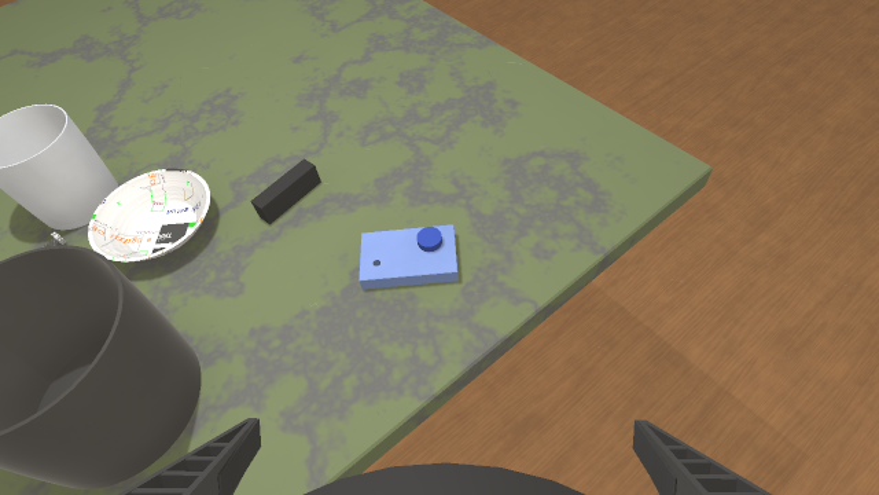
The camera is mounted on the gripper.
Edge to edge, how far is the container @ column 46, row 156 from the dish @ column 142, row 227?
1.6cm.
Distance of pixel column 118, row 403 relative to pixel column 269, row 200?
22.9cm.
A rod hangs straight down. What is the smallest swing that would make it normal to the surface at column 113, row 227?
47 degrees.
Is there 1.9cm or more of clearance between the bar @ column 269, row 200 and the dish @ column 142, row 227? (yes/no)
Yes.
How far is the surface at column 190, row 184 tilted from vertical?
41 degrees.
